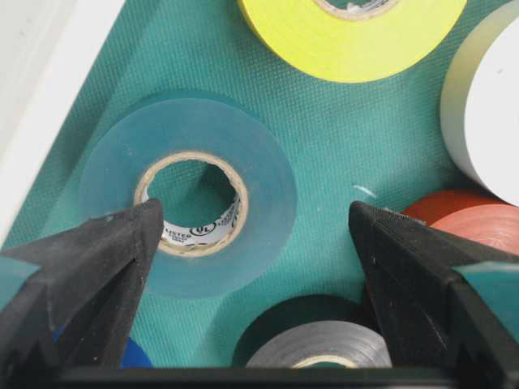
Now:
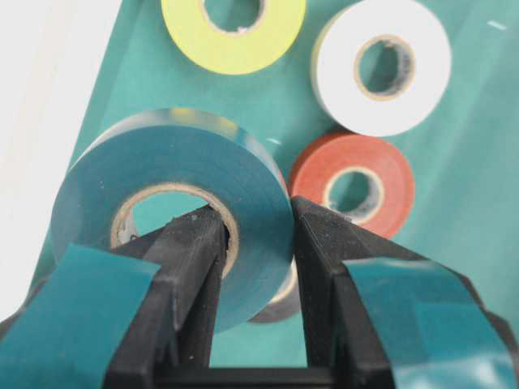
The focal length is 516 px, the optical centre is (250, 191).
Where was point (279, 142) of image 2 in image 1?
[374, 193]
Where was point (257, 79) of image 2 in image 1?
[358, 90]
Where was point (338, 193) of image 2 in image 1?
hidden
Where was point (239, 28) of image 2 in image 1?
[349, 6]
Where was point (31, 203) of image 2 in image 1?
out of view
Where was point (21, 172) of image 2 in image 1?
out of view
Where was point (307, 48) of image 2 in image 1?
[446, 53]
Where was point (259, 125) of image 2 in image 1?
[347, 163]
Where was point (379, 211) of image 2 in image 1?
hidden
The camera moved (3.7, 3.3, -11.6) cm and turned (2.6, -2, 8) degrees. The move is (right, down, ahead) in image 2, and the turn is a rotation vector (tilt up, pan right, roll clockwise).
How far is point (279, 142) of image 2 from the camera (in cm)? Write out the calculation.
Same point in image 1: (374, 193)
Lens distortion: small
Without the rotation = (374, 193) rotated by (-2.6, 2, -8) degrees = (394, 198)
Parallax in x = 394 − 279 = 115 px
Pixels from centre = 394 − 250 = 144 px
Depth = (focal length × move right − pixels from centre × move ahead) ÷ parallax = (516 × 3.7 − 144 × (-11.6)) ÷ 115 = (1909.2 − (-1670.4)) ÷ 115 = 3579.6 ÷ 115 = 31.1 cm
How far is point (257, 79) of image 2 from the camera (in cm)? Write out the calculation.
Same point in image 1: (358, 90)
Lens distortion: small
Without the rotation = (358, 90) rotated by (-2.6, 2, -8) degrees = (362, 98)
Parallax in x = 362 − 257 = 105 px
Pixels from centre = 362 − 250 = 112 px
Depth = (focal length × move right − pixels from centre × move ahead) ÷ parallax = (516 × 3.7 − 112 × (-11.6)) ÷ 105 = (1909.2 − (-1299.2)) ÷ 105 = 3208.4 ÷ 105 = 30.6 cm
